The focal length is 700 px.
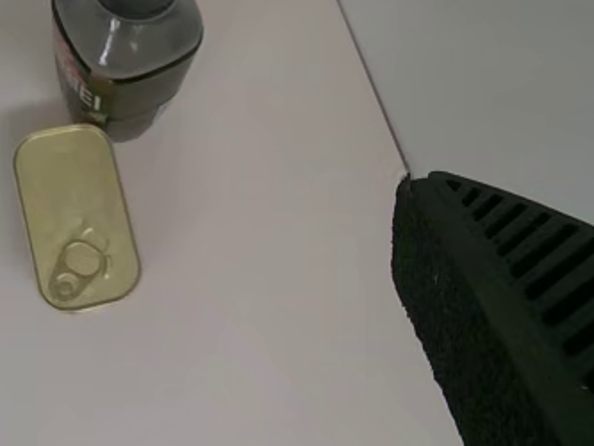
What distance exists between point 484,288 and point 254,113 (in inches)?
15.15

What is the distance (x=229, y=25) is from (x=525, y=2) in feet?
0.652

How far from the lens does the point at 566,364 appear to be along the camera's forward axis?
77 mm

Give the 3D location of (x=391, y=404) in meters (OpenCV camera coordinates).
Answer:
(0.056, 0.109, 0.449)

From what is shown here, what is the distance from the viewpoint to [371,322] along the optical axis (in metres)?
0.456

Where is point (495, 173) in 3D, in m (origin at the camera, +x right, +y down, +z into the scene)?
(0.111, -0.029, 0.414)

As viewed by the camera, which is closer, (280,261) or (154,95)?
(154,95)

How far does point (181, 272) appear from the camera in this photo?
0.425 metres

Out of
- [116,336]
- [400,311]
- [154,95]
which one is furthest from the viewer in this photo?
[400,311]

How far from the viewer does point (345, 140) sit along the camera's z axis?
0.478m

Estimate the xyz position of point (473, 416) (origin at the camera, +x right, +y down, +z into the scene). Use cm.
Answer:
(2.1, 2.3, 9.0)

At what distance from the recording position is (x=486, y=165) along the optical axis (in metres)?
0.419

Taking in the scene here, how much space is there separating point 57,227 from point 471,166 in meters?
0.242

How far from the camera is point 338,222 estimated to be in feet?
1.520

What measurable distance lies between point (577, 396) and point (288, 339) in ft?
1.213

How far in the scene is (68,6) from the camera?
30.7cm

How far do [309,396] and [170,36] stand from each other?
0.233 meters

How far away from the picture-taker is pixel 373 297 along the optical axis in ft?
1.511

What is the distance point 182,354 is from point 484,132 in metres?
0.215

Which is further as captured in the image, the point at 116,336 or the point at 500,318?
the point at 116,336

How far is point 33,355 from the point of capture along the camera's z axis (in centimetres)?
38.9

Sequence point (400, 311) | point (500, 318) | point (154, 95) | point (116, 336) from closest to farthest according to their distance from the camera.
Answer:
point (500, 318) → point (154, 95) → point (116, 336) → point (400, 311)
